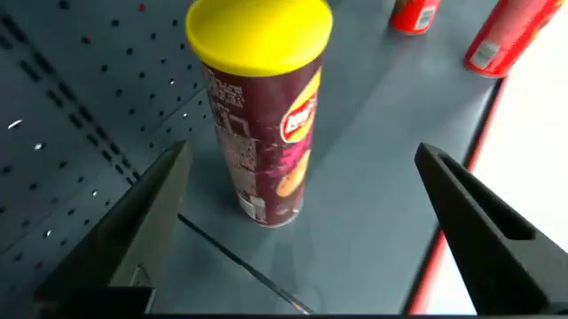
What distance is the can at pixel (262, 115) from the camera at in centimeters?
15.8
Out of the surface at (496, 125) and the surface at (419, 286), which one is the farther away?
surface at (496, 125)
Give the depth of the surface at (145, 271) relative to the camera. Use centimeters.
8.1
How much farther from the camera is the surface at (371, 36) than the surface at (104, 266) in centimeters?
41.4
